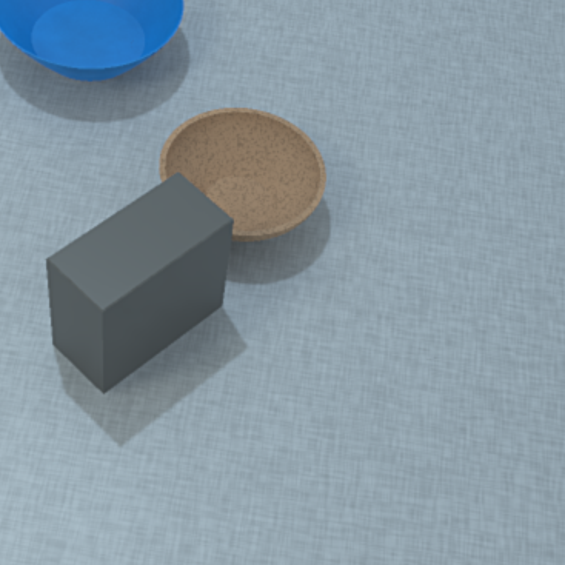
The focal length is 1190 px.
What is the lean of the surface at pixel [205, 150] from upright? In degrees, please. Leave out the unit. 43
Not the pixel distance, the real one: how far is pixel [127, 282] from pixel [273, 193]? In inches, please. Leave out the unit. 7.0
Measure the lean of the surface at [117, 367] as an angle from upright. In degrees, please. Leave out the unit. 0
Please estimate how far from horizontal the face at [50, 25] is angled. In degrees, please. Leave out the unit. 0
